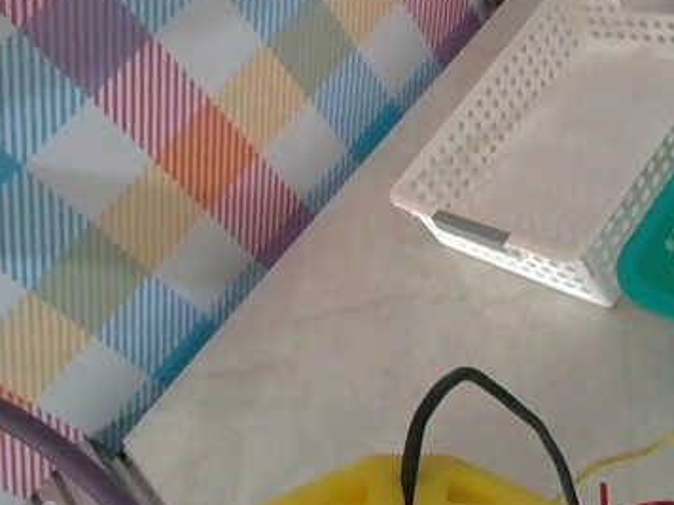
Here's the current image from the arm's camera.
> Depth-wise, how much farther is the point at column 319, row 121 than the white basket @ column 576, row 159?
~8.5 inches
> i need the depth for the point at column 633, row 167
~24.3 inches
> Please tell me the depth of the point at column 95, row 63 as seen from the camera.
~28.1 inches
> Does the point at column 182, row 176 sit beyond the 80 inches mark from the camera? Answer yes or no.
No
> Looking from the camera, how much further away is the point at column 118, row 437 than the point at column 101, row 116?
~4.7 inches
